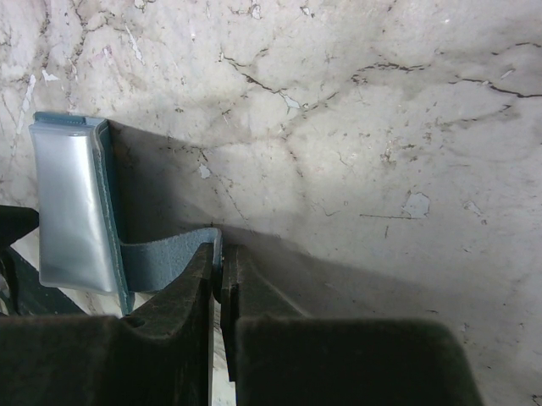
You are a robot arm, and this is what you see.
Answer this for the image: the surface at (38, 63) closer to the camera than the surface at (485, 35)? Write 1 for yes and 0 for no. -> 0
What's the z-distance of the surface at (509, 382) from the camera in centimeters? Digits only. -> 10.5
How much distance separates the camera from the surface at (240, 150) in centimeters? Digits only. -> 13.6
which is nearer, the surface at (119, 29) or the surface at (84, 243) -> surface at (119, 29)
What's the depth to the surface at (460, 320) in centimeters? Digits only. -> 10.8
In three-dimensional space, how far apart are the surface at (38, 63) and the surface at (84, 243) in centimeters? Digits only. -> 11.2
